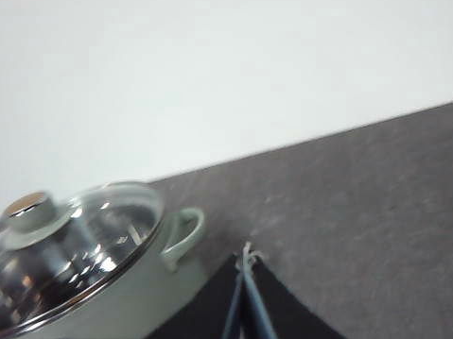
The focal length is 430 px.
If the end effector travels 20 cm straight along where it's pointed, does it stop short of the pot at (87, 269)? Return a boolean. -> true
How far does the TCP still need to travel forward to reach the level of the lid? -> 31.3 cm
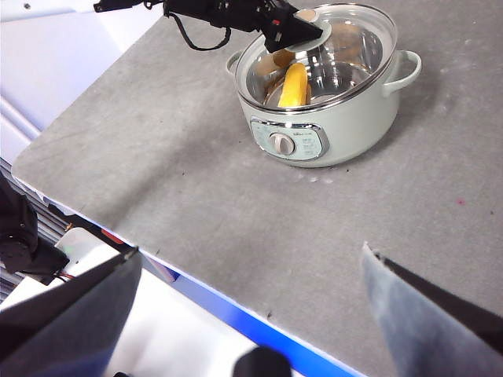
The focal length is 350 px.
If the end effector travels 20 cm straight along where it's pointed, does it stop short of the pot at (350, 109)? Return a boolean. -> true
